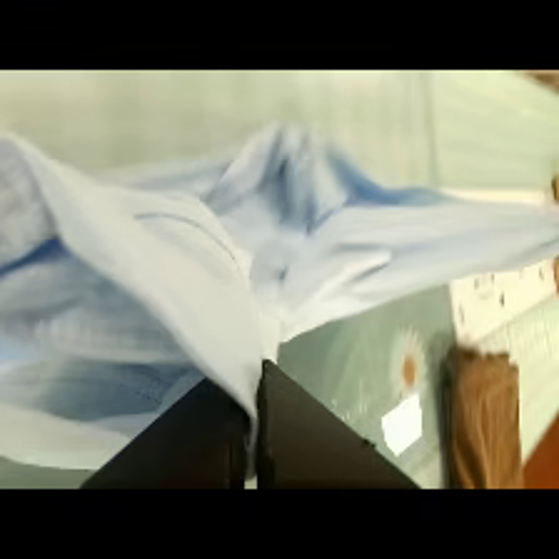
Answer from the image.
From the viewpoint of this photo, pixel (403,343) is 82.4 cm away.
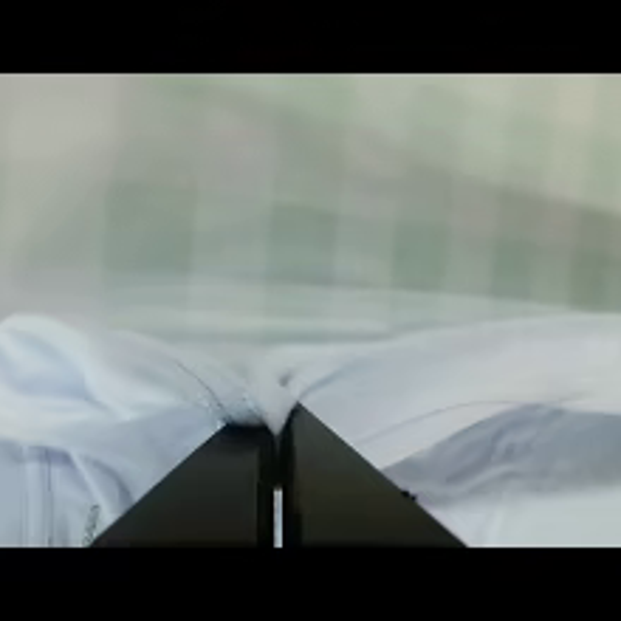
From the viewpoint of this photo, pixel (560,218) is 43.1 cm away.
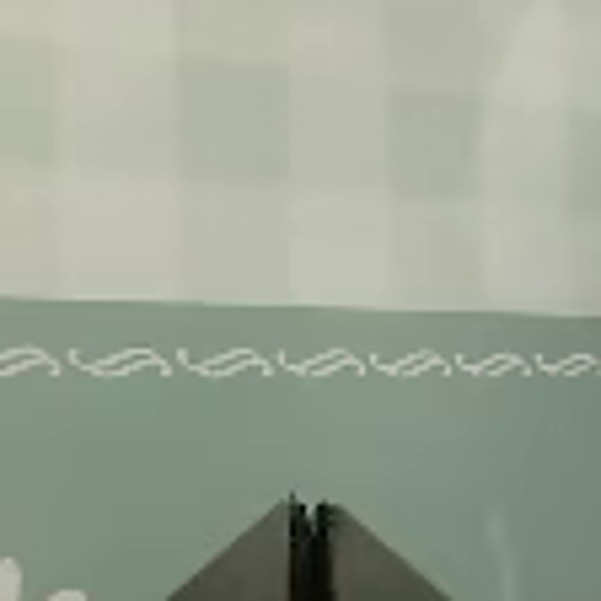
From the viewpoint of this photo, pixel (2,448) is 36.5 cm away.
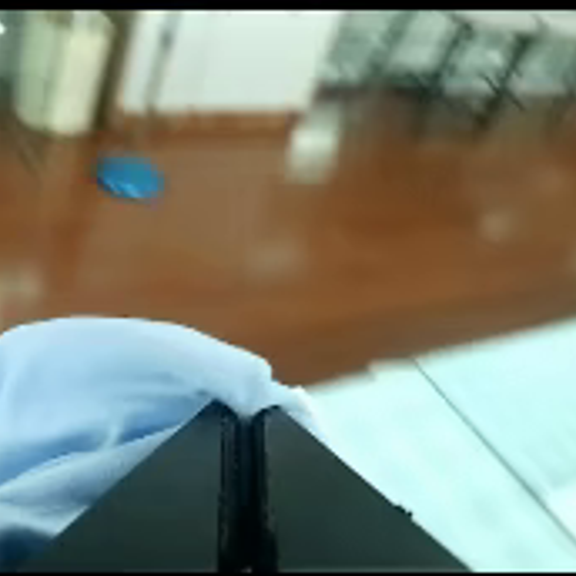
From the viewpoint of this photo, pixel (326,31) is 210.2 cm away.
